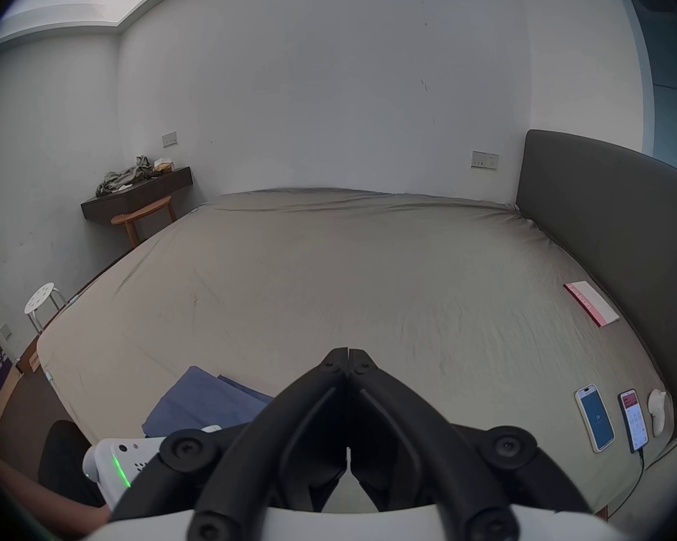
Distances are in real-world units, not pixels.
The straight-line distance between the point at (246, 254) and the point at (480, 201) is 1278mm.
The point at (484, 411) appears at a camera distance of 300mm.
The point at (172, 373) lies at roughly 374mm from the camera.
